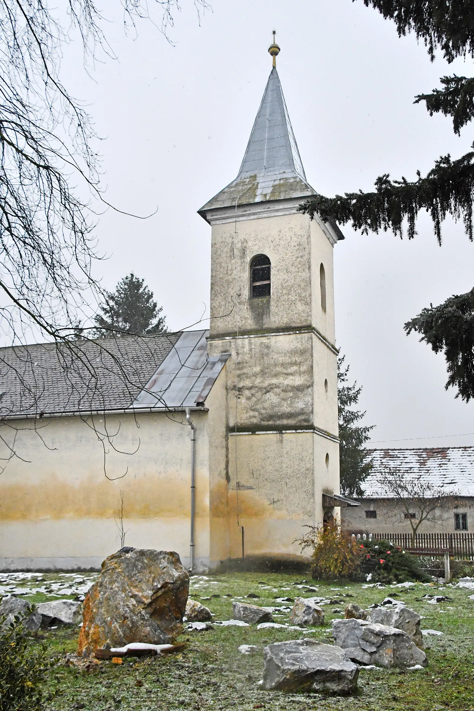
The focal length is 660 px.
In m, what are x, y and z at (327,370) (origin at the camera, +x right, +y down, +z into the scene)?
(2.77, 0.46, 20.25)

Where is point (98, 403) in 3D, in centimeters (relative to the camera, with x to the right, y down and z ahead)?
(-364, 127, 1742)

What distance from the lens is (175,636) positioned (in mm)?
7090

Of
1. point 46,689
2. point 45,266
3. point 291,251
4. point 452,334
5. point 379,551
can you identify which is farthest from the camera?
point 291,251

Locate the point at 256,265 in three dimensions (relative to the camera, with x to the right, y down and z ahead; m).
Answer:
(0.60, -2.72, 20.05)

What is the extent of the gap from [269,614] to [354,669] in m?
3.25

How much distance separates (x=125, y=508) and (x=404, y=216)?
1301cm

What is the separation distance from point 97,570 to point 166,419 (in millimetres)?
4337

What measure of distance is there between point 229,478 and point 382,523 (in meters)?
18.6

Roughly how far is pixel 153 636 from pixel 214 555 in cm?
1007

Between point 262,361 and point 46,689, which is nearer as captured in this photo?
point 46,689

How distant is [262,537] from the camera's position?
1788 cm

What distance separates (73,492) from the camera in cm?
1797

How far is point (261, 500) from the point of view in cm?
1806

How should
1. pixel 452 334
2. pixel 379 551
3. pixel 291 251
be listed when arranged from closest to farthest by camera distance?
pixel 452 334 → pixel 379 551 → pixel 291 251

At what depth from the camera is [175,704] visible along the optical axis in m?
5.30

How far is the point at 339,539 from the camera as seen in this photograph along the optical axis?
50.5ft

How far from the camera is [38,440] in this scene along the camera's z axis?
18.8 m

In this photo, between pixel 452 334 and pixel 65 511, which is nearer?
pixel 452 334

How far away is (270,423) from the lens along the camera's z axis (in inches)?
725

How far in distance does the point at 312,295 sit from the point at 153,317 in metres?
28.3

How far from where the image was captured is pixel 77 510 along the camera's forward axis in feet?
58.4
